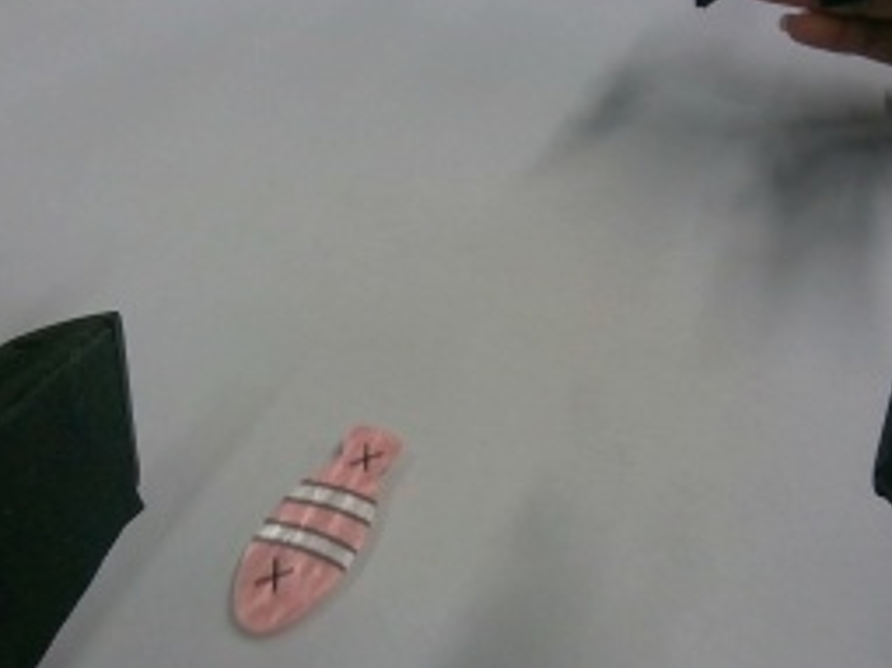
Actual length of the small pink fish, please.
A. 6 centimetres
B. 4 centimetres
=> A
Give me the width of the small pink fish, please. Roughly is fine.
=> 2 centimetres
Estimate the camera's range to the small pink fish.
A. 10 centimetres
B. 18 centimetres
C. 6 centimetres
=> B
